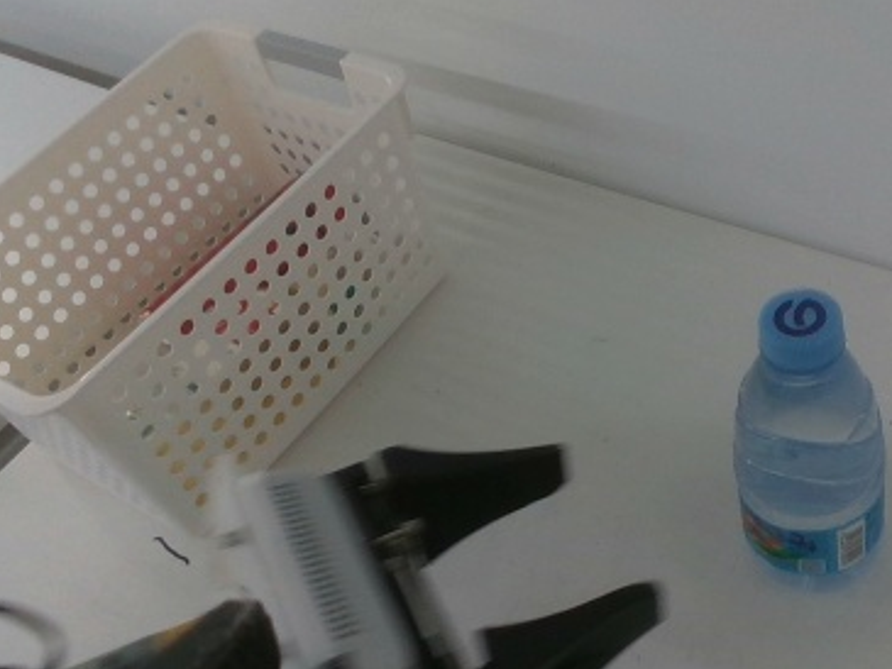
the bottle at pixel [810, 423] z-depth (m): 0.433
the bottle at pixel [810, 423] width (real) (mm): 57
